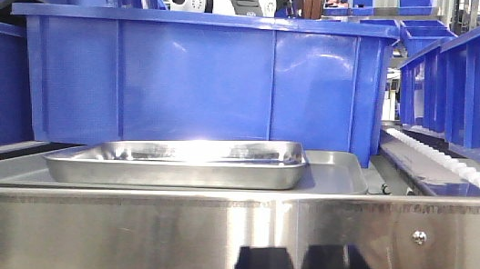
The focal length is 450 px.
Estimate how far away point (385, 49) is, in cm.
56.3
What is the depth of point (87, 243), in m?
0.281
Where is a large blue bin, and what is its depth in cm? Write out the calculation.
Location: (200, 77)
Edges: (29, 69), (381, 95)
Size in the image = sqrt((381 - 29)**2 + (95 - 69)**2) = 353 px
Actual size ~ 44.0 cm
Depth = focal length * actual size / size in the image = 450 * 44.0 / 353 = 56.1 cm
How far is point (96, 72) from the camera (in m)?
0.556
